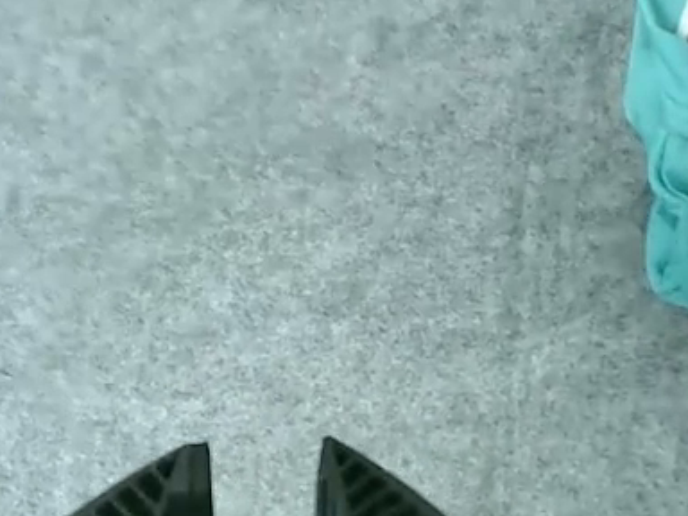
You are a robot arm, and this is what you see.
(1) Measure the spot at 611,215 to the spot at 310,153, straight line. Use cm. Tell me briefly.
Solution: roughly 10.9 cm
(2) Find which of the spot at 611,215 and the spot at 76,119 lies farther from the camera. Tell me briefly.
Solution: The spot at 76,119 is further.
(3) What's the 3D distance the spot at 36,54 to the spot at 76,119? Use cm. Tell me briefly.
Solution: My estimate is 4.1 cm.
(4) Need depth of the spot at 310,153 from the camera. Use cm. Tell me briefly.
Solution: The camera is 31.3 cm from the spot at 310,153.
(5) Please tell me the depth of the spot at 473,421 as seen from the camera. Use cm. Tell me briefly.
Solution: It's roughly 27.6 cm from the lens.
(6) How far from the camera would you say the spot at 36,54 is? Use cm. Tell me briefly.
Solution: Roughly 36.8 cm from the viewpoint.
